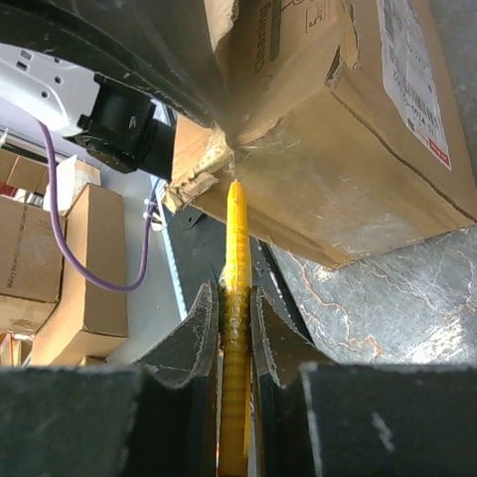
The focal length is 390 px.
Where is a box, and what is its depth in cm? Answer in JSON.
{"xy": [348, 153], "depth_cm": 16.7}
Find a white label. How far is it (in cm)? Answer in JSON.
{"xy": [407, 75], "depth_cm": 19.5}
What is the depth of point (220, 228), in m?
0.403
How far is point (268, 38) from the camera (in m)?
0.198
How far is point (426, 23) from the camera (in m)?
0.260
